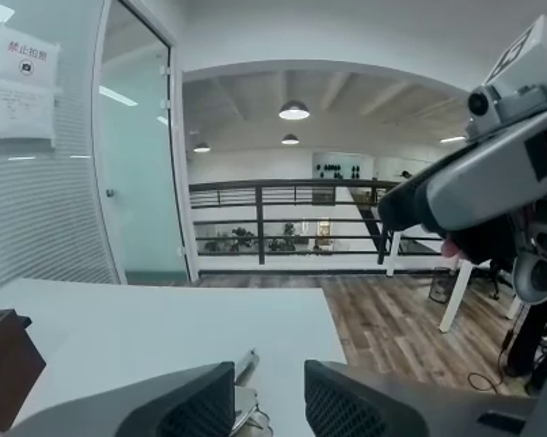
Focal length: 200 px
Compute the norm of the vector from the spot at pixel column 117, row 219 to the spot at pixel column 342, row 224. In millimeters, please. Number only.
2503
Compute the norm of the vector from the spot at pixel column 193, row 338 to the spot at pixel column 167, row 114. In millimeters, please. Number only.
2015
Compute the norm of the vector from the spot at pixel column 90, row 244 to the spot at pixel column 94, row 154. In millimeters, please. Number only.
466
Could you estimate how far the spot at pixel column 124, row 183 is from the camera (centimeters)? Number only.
178.3
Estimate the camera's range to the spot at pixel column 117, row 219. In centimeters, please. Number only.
187.1
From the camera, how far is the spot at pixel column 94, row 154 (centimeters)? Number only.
85.9
